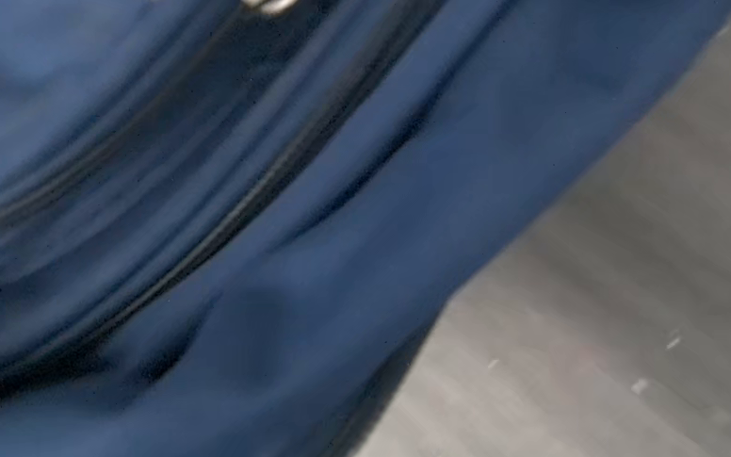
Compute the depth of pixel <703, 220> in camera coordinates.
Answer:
7.1 inches
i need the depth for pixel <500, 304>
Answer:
7.3 inches
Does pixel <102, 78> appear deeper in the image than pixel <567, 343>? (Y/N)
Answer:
N
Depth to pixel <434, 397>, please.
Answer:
7.3 inches
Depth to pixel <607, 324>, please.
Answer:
7.2 inches
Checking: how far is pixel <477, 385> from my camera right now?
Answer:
7.3 inches
